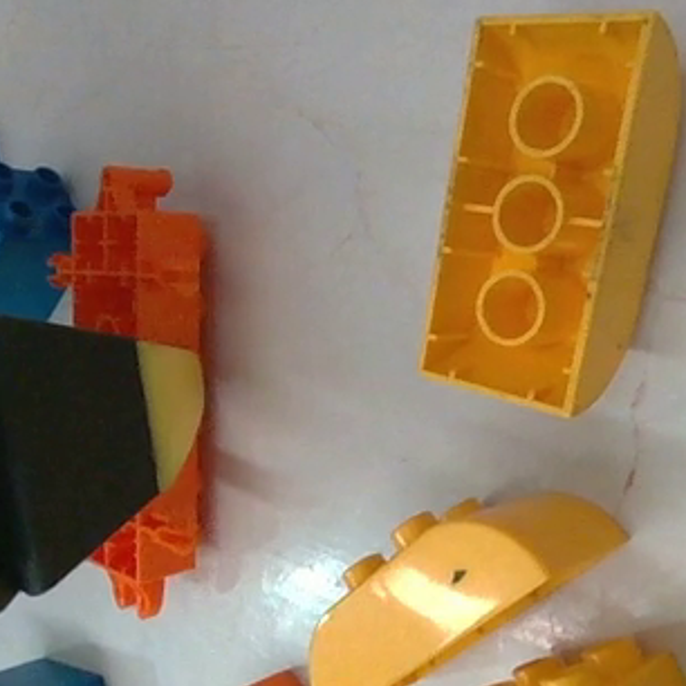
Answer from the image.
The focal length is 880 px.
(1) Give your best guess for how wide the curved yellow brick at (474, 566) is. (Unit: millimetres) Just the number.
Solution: 24
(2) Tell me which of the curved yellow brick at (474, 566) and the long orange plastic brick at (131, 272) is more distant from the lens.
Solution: long orange plastic brick
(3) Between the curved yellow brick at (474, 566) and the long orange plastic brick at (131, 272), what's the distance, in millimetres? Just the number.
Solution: 124
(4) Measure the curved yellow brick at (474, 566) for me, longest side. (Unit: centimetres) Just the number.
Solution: 6.2
